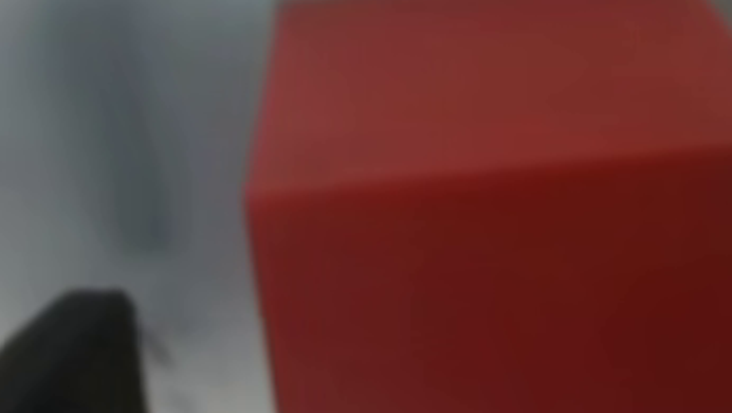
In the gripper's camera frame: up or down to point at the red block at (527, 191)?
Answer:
Up in the wrist-cam view.
